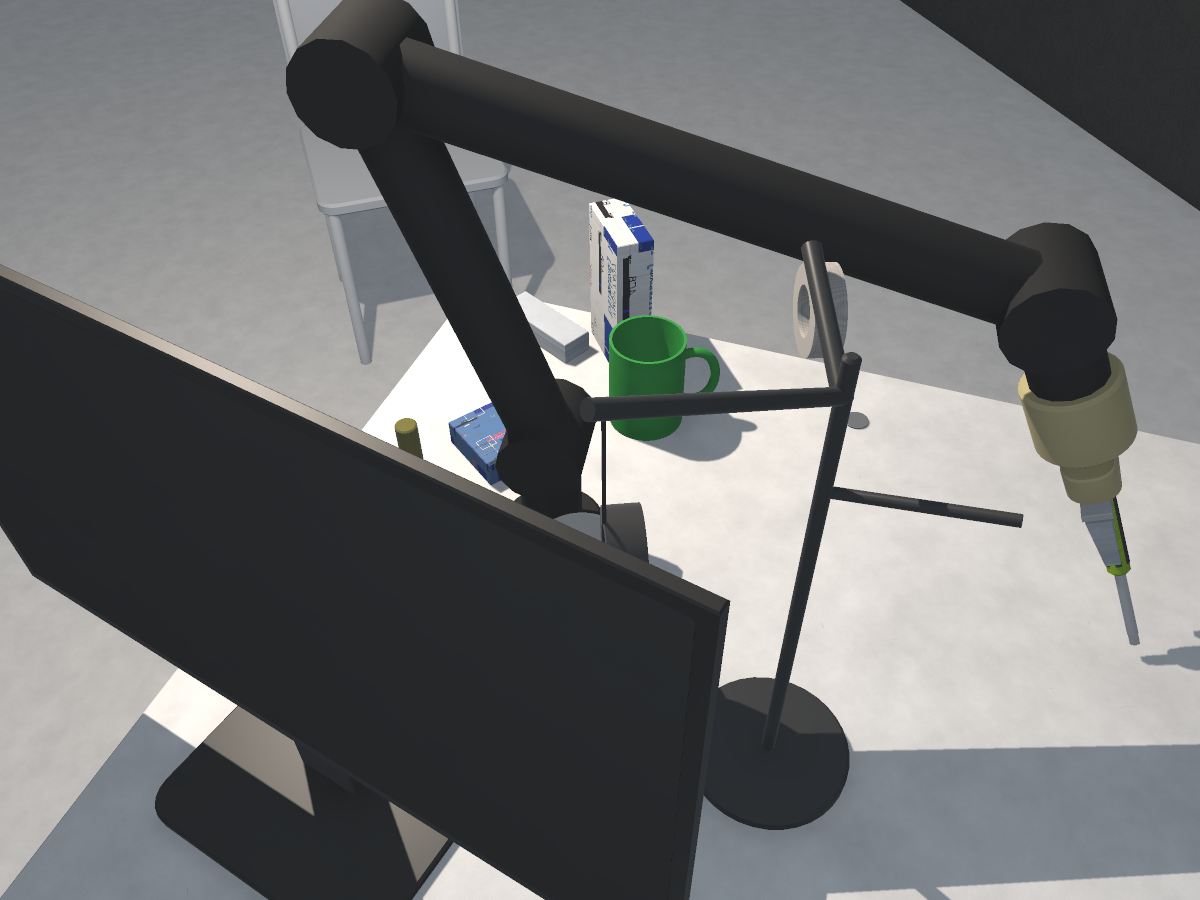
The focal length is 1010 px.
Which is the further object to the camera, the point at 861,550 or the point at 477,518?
the point at 861,550

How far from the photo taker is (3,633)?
1974 millimetres

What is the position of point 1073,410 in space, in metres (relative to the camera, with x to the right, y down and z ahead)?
(0.332, -0.028, 0.705)

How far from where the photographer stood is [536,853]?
0.601 m

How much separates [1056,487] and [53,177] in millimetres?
3265

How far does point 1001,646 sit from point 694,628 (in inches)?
23.92

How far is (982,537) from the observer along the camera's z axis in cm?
95.9

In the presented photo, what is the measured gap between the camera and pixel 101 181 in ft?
10.522

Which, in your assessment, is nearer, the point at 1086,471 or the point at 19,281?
the point at 19,281

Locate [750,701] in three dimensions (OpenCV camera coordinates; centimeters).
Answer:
(12.3, 20.5, 81.9)

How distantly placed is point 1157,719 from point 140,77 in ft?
13.048

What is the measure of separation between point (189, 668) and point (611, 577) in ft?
1.678

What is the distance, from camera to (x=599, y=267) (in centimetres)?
108.8

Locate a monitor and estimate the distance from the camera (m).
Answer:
(357,629), 0.533 m

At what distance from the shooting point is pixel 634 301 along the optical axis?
106.3 cm

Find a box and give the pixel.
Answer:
(618, 267)

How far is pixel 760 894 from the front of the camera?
723 mm

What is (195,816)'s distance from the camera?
75.8 centimetres

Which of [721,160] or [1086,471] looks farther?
[1086,471]
